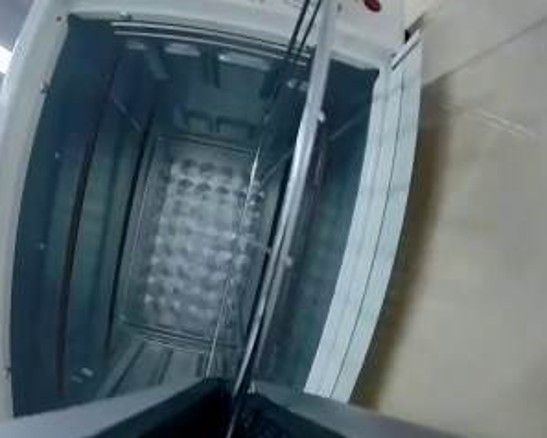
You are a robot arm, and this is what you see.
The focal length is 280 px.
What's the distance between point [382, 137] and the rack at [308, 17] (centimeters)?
Somewhere around 8.5cm.
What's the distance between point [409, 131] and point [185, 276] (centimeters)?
Somewhere around 34.4cm.
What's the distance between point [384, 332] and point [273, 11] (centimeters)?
Somewhere around 20.5cm.
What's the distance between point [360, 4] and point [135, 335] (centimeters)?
Somewhere around 45.8cm.
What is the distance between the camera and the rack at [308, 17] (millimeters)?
154mm from the camera.
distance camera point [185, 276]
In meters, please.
I'd estimate 0.389m.
